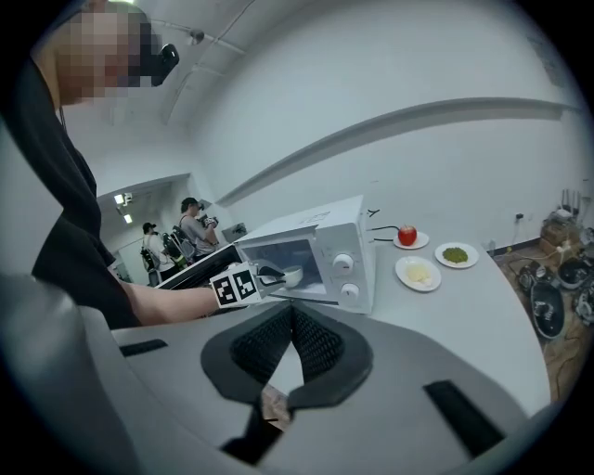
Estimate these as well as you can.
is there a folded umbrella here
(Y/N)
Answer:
N
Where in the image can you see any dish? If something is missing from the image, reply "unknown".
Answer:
<290, 276>
